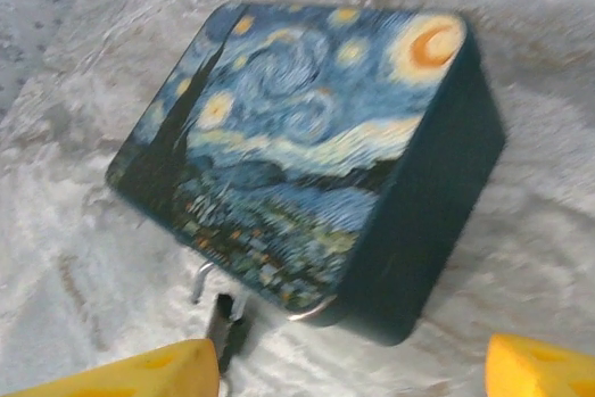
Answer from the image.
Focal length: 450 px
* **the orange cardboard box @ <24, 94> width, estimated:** No orange cardboard box in this image.
